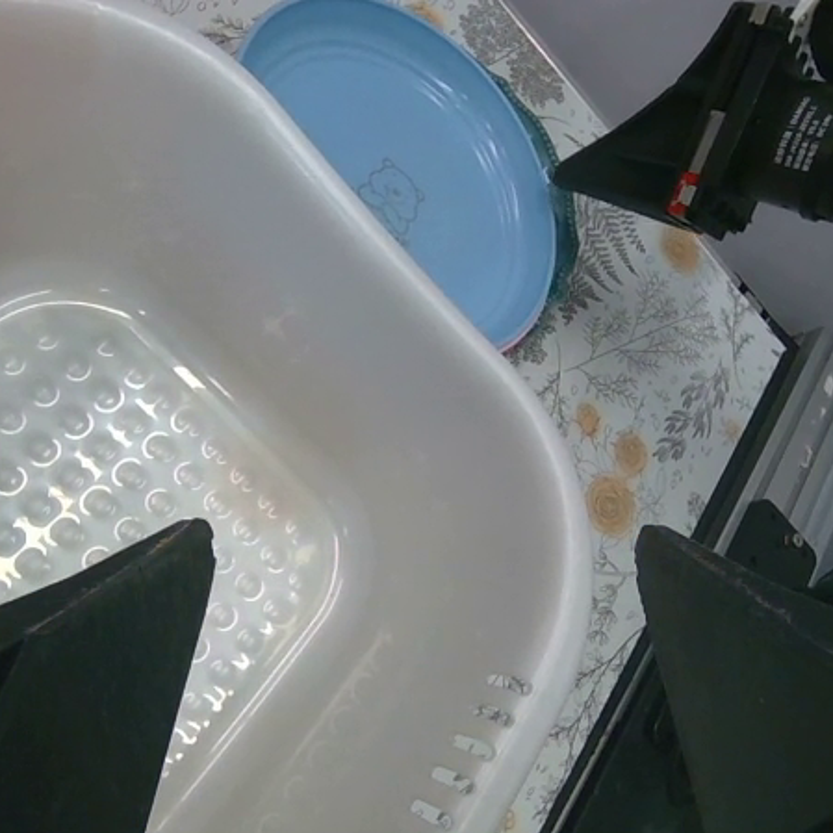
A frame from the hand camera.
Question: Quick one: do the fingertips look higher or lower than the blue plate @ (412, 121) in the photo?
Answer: Lower.

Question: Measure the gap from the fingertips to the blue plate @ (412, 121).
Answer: About 329mm.

